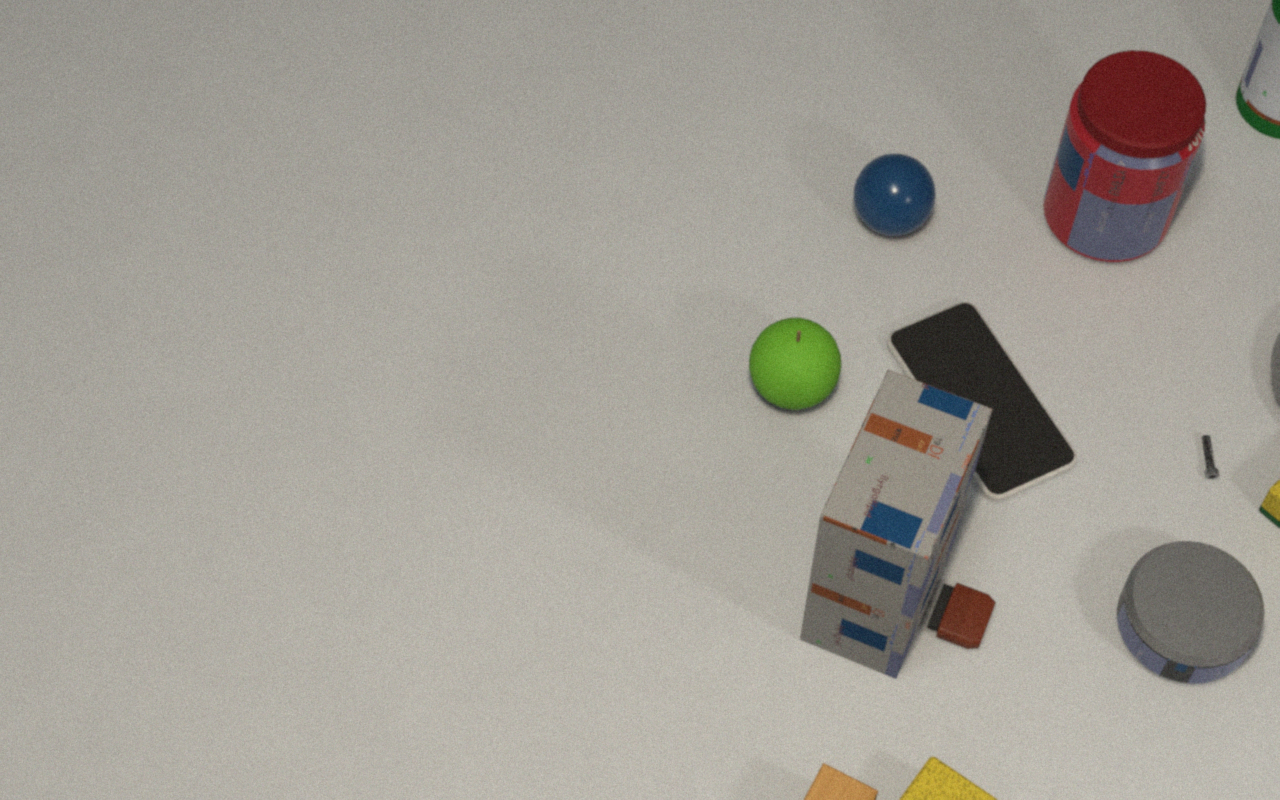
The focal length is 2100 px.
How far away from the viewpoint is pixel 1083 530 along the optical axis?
4.427ft

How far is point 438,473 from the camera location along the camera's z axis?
1369 mm

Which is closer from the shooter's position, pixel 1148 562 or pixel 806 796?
pixel 806 796

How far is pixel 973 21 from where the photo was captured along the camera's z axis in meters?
1.570

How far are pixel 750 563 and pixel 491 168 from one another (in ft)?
1.181

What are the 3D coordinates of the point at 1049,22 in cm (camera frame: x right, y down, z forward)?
(30.6, -28.2, 156.9)

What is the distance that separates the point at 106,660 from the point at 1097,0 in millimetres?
865

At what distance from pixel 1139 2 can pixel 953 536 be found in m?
0.502

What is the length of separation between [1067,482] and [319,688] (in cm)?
49.8

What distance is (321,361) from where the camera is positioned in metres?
1.413

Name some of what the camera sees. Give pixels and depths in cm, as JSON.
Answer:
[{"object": "phone", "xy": [995, 382], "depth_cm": 139.7}, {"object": "jar", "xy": [1124, 155], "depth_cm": 136.0}]

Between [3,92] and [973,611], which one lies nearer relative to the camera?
[973,611]

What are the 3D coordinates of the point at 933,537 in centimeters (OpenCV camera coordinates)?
(16.2, 7.6, 115.9)

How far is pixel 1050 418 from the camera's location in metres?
1.383

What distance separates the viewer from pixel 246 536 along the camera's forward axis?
134.5 cm

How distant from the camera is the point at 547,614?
1.317 m

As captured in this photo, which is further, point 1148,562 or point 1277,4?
point 1277,4

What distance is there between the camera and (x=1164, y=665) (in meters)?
1.280
